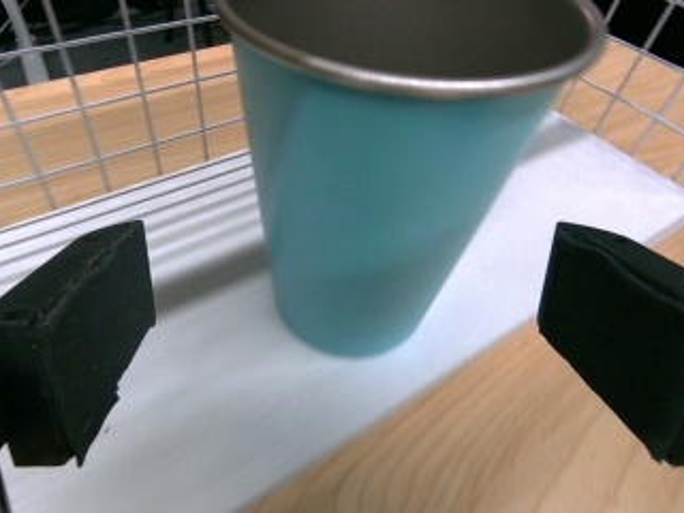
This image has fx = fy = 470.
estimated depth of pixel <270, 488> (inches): 5.5
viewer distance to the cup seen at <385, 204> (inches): 4.2
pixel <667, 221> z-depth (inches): 9.5
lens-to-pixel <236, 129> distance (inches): 11.2
